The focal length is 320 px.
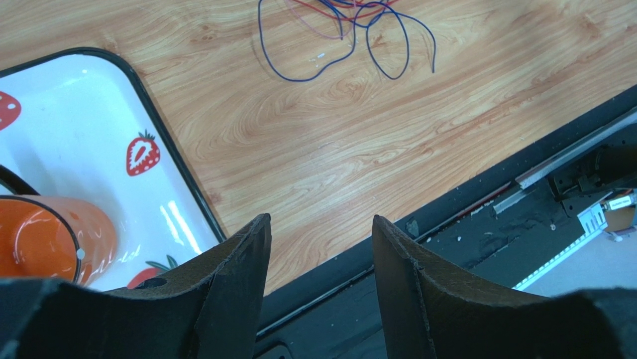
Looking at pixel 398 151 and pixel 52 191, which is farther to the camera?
pixel 398 151

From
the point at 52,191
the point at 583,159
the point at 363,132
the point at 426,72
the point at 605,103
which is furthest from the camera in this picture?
the point at 605,103

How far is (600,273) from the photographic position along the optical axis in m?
0.468

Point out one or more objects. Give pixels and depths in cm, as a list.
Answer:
- orange cup (53, 236): 28.2 cm
- tray (176, 206): 31.6 cm

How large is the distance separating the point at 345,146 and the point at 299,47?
121mm

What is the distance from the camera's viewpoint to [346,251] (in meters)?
0.371

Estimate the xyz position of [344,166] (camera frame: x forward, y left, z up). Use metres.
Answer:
(0.370, -0.025, 0.018)

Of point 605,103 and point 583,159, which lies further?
point 605,103

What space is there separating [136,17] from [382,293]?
35.0cm

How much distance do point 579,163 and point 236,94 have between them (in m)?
0.474

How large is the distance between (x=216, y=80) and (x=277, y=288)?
22.8 cm

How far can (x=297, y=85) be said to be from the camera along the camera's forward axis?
1.174 ft

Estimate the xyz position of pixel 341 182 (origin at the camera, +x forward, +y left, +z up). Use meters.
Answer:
(0.369, -0.021, 0.000)

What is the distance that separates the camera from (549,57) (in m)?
0.461

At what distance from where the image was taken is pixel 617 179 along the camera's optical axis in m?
0.437

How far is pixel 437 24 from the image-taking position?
410 mm

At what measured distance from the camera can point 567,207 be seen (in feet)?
1.465

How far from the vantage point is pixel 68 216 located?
0.228 m
